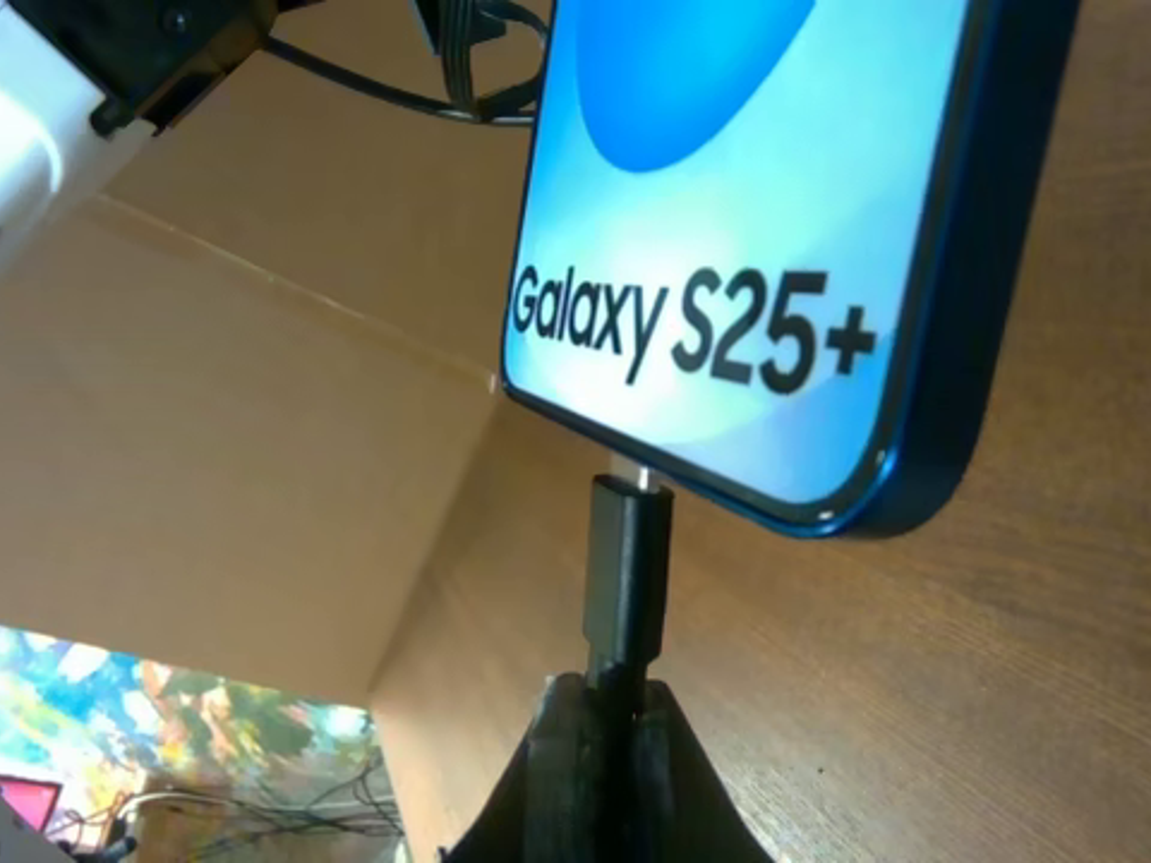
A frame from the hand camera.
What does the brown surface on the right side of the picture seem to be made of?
Wood or a wood-look material
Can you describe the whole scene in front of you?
A phone showing "Galaxy S25+" on its bright blue screen is in front of a brown, wood-look surface, with a black cable connector at its bottom edge. Dark gripper parts reach up from the bottom of the view around the connector. Black cables and a white and black piece of equipment are at the upper left, and a colorful patterned area with tangled wires is at the lower left.
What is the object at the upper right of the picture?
A smartphone with its screen lit
